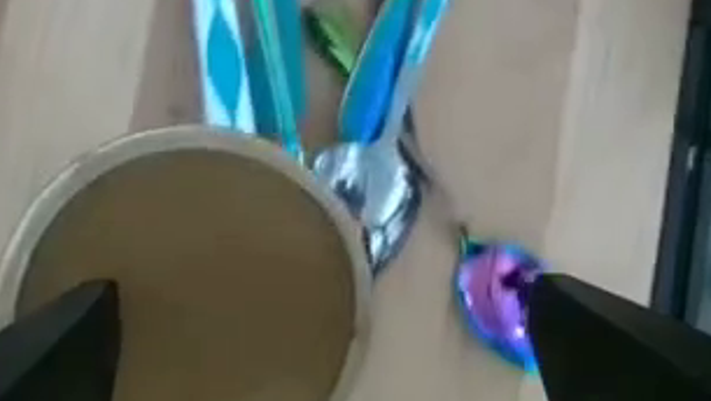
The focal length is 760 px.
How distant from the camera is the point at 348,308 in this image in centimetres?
12.5

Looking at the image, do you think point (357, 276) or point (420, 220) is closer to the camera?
point (357, 276)

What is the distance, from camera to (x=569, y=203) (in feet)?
0.897

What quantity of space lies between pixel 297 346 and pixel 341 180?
11.2 centimetres

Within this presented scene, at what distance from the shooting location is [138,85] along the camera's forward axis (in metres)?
0.221

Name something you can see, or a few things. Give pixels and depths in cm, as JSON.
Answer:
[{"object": "tan-lidded jar", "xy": [192, 313], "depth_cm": 11.8}]

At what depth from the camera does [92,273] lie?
0.370 ft

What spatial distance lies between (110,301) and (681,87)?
24.9 centimetres

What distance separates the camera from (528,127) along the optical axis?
0.879ft

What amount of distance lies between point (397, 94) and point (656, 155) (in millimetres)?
105

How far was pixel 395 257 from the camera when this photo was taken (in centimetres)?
24.9

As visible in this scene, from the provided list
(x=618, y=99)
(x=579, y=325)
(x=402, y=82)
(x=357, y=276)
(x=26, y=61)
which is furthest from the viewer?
(x=618, y=99)

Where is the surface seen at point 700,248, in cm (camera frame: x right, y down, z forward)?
(12.4, 1.7, 29.5)

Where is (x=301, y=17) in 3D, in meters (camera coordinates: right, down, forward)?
(-0.017, -0.058, 0.237)

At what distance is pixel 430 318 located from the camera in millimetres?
254

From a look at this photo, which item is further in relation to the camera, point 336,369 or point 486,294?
point 486,294

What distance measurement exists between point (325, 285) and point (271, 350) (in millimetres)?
14

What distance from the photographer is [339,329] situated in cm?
12.5
